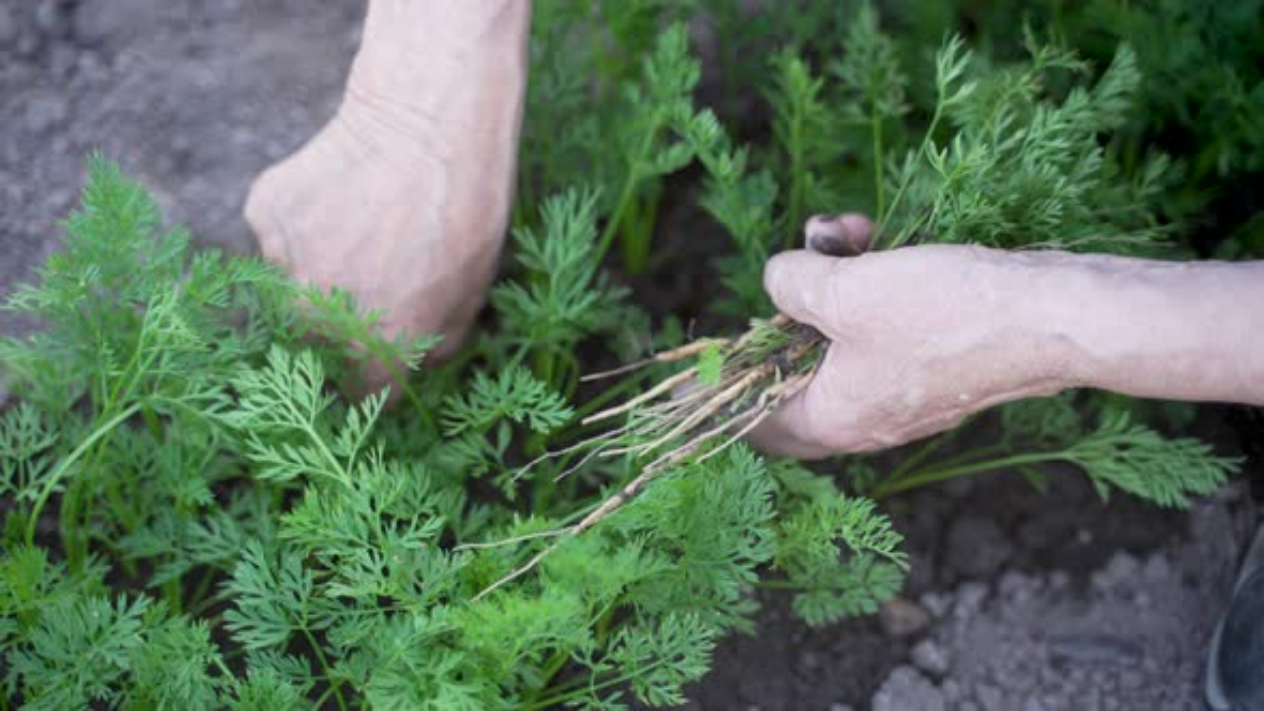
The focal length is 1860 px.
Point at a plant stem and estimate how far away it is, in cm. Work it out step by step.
Location: (960, 472)
Endpoints: (870, 491), (1063, 452)
Size in pixels = √((1063 - 870)² + (491 - 452)²) = 197 px
Real size ≈ 7.0 cm
Depth = focal length · real size / size in pixels = 1860 · 7.0 / 197 = 66.1 cm
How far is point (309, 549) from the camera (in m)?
0.542
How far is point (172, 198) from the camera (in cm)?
67.9
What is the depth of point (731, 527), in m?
0.547
